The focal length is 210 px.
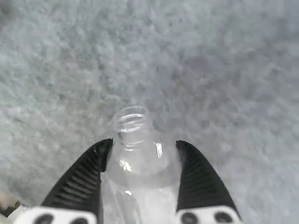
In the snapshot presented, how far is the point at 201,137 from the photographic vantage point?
0.16m

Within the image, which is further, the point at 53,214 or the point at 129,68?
the point at 129,68

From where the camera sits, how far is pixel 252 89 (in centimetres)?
13.9

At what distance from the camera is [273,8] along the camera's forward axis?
0.12 meters

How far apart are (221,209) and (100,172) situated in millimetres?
58

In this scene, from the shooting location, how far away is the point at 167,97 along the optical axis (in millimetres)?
146

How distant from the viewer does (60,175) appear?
0.19 m

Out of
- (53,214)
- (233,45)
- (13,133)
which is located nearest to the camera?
(53,214)

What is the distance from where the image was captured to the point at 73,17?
12.7 cm

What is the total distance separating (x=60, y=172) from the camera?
0.19 meters

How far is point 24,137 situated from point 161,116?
0.11 m

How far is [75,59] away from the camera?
139mm

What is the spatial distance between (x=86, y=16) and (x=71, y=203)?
10.3cm

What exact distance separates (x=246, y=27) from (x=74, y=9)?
101mm

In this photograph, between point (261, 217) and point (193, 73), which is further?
point (261, 217)

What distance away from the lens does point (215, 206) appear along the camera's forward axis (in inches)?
3.22

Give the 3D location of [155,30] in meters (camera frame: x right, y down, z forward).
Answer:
(0.001, -0.049, 0.127)

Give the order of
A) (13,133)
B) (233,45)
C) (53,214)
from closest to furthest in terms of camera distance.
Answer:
(53,214) < (233,45) < (13,133)

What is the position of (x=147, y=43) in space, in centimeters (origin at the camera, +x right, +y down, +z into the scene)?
(-0.4, -4.3, 13.0)

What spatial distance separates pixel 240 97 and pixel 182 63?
46 mm

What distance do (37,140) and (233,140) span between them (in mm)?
156

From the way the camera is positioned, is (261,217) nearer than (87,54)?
No

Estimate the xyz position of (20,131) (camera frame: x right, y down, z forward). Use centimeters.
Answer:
(-10.7, 1.5, 17.1)
